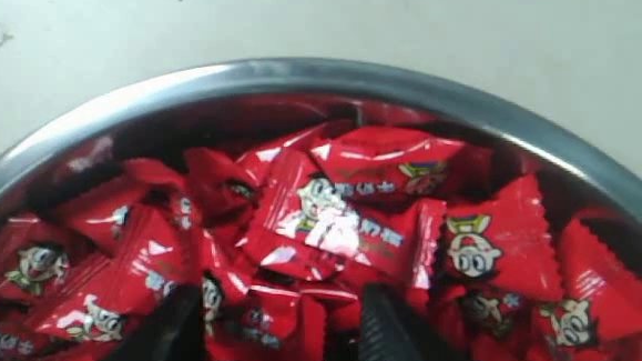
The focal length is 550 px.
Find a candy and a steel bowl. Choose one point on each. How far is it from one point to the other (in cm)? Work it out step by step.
Candy: at (498, 239), depth ≈ 12.4 cm
Steel bowl: at (167, 113), depth ≈ 13.3 cm
Offset across the image ≈ 8.2 cm
Depth offset = 13.3 - 12.4 = 0.9 cm
Distance = √(offset across the image² + depth offset²) = √(8.2² + 0.9²) = 8.2 cm
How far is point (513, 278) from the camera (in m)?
0.124
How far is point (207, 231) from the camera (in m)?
0.135
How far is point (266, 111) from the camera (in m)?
0.138
